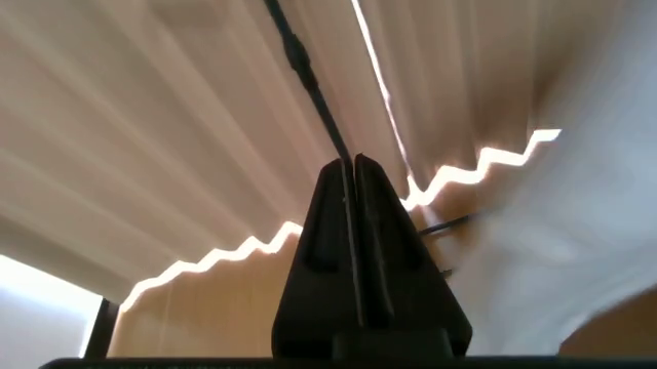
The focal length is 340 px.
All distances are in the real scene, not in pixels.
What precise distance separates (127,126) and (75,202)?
40.0 cm

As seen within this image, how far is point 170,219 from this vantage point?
1.218 m

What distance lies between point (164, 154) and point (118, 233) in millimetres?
464

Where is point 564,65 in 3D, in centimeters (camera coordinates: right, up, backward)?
(67.6, 34.7, -95.7)

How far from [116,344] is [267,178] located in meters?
0.997

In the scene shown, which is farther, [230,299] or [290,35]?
[230,299]

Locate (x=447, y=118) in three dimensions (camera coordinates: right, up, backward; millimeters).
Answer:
(370, 210, -1045)

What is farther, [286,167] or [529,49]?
[286,167]

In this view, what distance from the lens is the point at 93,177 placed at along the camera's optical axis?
1.009m

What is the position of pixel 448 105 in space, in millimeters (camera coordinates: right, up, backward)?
(359, 242, -1005)

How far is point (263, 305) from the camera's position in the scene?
1262 mm

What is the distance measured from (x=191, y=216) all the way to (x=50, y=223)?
1.531 ft

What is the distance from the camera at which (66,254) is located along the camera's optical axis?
1.288 meters

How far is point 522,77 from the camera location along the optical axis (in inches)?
37.72

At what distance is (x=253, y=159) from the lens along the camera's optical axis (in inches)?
42.04

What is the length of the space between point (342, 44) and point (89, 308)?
4.879ft

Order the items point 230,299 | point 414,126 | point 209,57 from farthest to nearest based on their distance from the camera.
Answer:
point 230,299 → point 414,126 → point 209,57

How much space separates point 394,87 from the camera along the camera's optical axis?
3.059 ft

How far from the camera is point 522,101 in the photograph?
1030 millimetres

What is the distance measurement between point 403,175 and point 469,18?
0.545 metres

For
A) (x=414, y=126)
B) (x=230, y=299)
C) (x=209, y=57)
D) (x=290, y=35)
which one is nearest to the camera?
(x=290, y=35)

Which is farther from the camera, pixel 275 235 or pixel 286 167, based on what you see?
pixel 275 235

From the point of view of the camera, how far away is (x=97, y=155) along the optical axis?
94.8 centimetres
